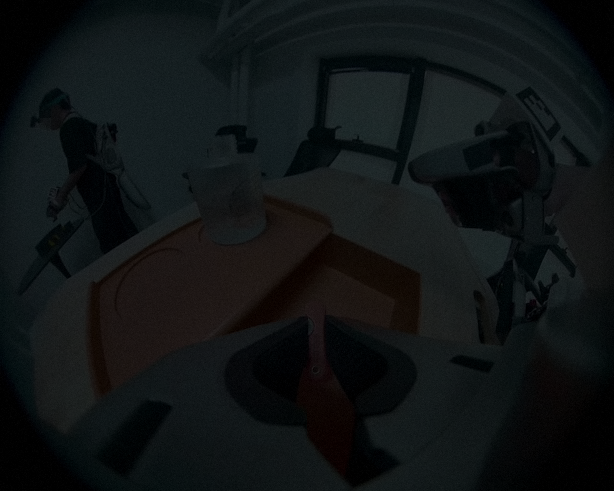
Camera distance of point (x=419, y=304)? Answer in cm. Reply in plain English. Point (x=419, y=304) has a depth from the camera of 10.6 centimetres.
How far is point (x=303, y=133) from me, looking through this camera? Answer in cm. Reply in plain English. Point (x=303, y=133) is at a depth of 117.4 centimetres.
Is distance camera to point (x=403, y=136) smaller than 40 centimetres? no
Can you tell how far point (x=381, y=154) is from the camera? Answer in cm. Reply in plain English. The range from the camera to point (x=381, y=154) is 107.9 centimetres.
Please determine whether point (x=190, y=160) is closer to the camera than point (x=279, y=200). no
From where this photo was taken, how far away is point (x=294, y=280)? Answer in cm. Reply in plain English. In camera coordinates, point (x=294, y=280) has a depth of 17.8 centimetres.
